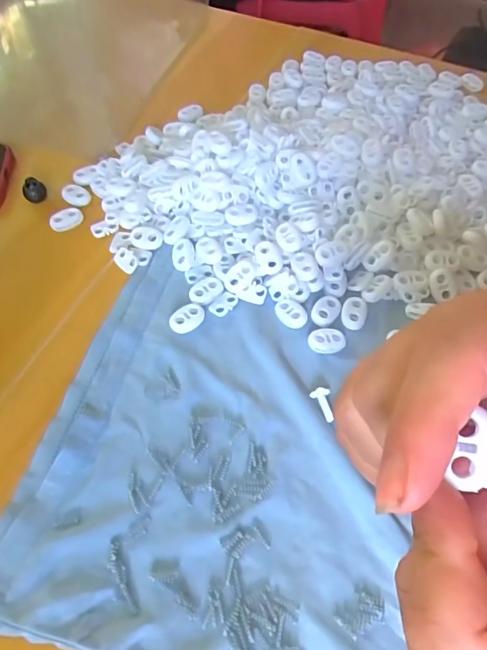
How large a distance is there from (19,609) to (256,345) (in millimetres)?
166

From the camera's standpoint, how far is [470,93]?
16.08 inches

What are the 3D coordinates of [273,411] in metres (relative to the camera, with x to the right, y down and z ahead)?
(0.016, 0.046, 0.251)

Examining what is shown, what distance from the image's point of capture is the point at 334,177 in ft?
1.047

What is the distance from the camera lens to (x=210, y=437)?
0.242 metres

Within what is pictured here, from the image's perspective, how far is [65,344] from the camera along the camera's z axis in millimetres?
285

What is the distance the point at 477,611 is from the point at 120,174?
1.053 feet

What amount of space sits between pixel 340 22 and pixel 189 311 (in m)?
1.080

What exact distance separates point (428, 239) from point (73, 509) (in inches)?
10.16

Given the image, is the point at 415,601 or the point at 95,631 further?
the point at 95,631

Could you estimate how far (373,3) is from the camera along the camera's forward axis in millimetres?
1006

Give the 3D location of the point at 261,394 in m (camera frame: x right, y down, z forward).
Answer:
(0.010, 0.038, 0.256)

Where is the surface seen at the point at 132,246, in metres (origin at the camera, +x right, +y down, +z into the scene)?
(-0.074, -0.052, 0.311)

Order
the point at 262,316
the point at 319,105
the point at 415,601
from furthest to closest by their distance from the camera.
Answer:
the point at 319,105 → the point at 262,316 → the point at 415,601

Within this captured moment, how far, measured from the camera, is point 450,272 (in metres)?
0.289

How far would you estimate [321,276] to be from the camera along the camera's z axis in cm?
28.8

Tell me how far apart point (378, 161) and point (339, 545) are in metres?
0.242

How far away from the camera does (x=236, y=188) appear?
313 millimetres

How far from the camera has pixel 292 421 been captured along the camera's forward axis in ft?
0.813

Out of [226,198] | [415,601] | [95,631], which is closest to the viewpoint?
[415,601]

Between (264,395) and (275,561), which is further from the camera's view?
(264,395)

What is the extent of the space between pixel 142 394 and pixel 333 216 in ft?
0.556

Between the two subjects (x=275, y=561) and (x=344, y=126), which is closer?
(x=275, y=561)
